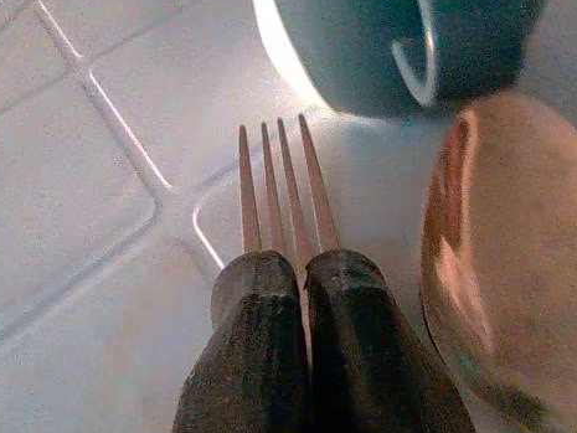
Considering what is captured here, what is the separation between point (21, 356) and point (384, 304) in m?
0.085

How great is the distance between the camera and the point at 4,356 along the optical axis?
0.110 meters

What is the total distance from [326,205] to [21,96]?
0.385ft

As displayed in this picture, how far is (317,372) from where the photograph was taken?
71 mm

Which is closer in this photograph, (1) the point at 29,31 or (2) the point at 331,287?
(2) the point at 331,287

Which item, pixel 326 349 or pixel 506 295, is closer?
pixel 326 349

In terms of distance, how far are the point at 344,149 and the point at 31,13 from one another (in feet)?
0.492

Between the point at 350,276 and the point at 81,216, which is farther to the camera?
the point at 81,216

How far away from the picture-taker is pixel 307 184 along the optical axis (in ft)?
0.412

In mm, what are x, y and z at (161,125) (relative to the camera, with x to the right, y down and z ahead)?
(-38, -27, 151)

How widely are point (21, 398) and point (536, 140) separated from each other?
122 mm

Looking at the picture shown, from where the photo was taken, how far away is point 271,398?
5.9 cm

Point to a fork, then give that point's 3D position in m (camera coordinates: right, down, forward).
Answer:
(293, 211), at (0.001, -0.001, 0.123)

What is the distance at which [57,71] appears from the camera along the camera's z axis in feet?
0.575

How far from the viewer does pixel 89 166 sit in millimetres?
145

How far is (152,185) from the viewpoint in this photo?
0.136 m

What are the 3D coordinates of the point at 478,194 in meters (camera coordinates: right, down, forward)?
(0.038, -0.004, 0.102)

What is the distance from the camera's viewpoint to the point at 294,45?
0.381 feet
